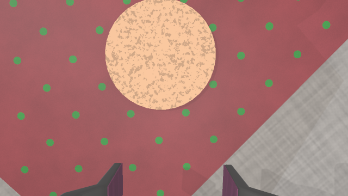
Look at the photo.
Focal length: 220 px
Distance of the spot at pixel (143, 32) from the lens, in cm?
Approximately 18.1 centimetres

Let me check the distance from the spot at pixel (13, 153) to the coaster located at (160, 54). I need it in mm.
Approximately 156 millimetres

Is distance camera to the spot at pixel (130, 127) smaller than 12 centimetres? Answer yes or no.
No

